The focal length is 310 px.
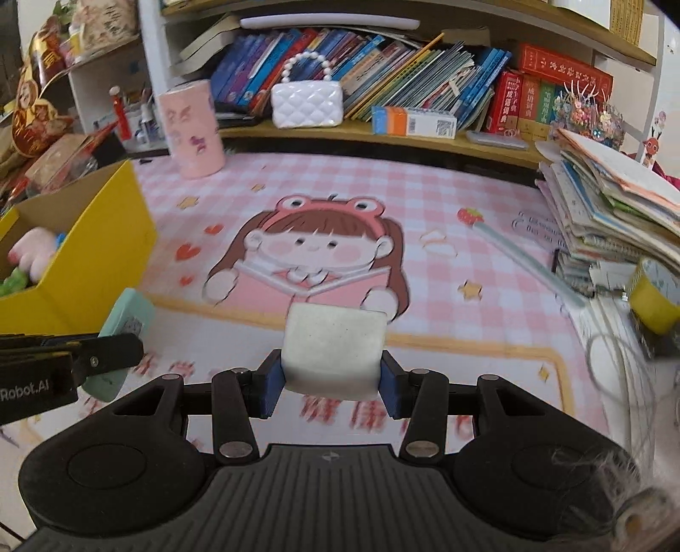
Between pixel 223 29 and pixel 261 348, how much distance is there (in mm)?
589

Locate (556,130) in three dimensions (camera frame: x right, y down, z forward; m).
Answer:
(0.357, -0.236, 0.356)

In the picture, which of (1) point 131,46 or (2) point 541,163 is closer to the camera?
(2) point 541,163

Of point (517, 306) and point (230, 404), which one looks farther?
point (517, 306)

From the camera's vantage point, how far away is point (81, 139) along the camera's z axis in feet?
1.900

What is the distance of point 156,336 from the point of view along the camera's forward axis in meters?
0.272

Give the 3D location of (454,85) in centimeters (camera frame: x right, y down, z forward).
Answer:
(22.7, -35.2, 45.6)

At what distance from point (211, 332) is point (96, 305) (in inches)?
4.46

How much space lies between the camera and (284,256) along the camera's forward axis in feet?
1.130

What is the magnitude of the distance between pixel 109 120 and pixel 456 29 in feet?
3.101

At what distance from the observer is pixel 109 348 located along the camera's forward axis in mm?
132

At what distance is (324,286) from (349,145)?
34.4 centimetres

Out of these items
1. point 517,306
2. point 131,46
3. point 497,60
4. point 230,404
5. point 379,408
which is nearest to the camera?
point 230,404

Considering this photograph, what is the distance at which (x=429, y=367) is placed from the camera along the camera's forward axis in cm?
24.2

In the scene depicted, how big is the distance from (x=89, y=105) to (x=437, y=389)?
1079mm

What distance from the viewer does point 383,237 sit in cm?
36.1

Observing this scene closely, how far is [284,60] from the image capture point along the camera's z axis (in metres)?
0.496

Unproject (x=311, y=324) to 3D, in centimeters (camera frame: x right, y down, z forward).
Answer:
(-0.7, 1.9, 14.1)

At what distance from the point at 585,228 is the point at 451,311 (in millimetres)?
225

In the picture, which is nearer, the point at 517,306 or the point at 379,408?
the point at 379,408

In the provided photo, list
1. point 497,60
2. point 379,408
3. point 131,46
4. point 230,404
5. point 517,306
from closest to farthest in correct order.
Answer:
point 230,404 → point 379,408 → point 517,306 → point 497,60 → point 131,46

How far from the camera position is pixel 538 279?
304 millimetres

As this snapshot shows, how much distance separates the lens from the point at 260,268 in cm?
33.1
